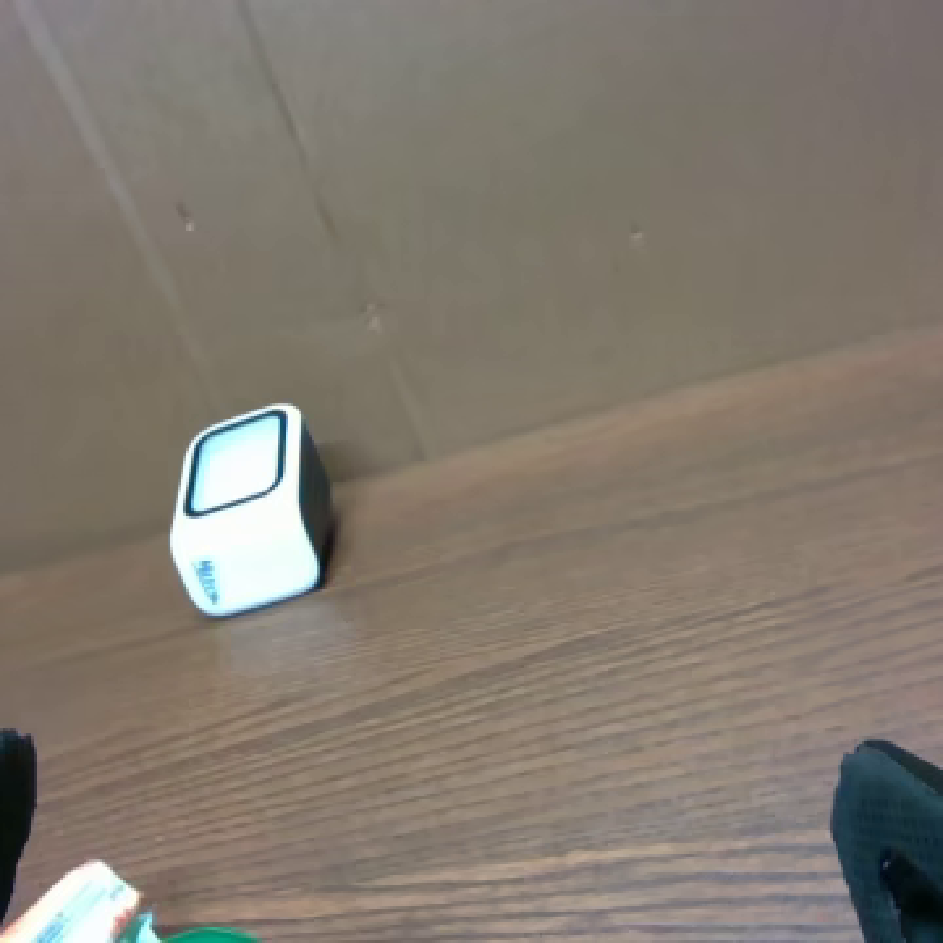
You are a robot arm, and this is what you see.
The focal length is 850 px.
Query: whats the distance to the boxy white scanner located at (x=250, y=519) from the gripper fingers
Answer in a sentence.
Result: From the end effector fingertips to the boxy white scanner located at (x=250, y=519) it is 0.441 m.
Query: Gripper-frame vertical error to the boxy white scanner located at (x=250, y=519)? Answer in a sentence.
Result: The up/down move of the end effector in its own frame that lines it up with the boxy white scanner located at (x=250, y=519) is 0.174 m down.
